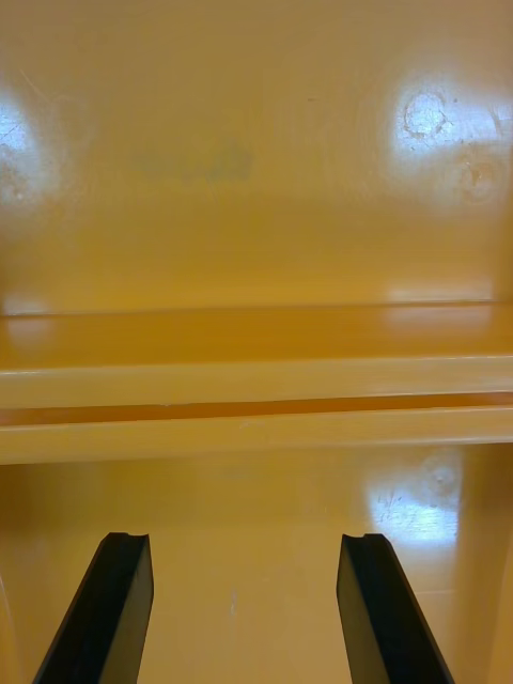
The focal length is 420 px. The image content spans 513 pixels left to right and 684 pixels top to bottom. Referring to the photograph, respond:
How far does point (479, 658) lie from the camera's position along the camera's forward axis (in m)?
0.28

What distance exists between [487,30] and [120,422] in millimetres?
215

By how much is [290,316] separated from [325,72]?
10.5 cm

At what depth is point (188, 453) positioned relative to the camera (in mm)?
153

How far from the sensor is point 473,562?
9.96 inches

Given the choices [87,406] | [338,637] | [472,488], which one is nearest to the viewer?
[87,406]

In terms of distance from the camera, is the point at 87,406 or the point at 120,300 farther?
the point at 120,300

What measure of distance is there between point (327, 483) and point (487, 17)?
22.8 cm

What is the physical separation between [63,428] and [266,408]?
7.2cm

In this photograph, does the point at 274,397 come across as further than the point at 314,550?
No

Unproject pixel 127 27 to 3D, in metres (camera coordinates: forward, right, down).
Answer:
(0.170, -0.049, -0.128)

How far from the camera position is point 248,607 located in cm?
25.7

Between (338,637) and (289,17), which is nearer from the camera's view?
(289,17)

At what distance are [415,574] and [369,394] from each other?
0.564 ft

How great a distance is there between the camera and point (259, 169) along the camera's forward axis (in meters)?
0.19

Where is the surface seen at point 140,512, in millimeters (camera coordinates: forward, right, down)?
(235, -60, 96)

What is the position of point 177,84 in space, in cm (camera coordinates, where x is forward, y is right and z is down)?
(17.6, -2.9, -10.8)

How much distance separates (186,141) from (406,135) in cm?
9.7

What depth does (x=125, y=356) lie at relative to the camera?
15.3 centimetres

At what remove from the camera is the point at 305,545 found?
9.65 inches

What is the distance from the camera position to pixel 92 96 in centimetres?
17.6

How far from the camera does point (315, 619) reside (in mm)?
261

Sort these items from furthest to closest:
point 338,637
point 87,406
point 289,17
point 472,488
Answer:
point 338,637 > point 472,488 > point 289,17 > point 87,406
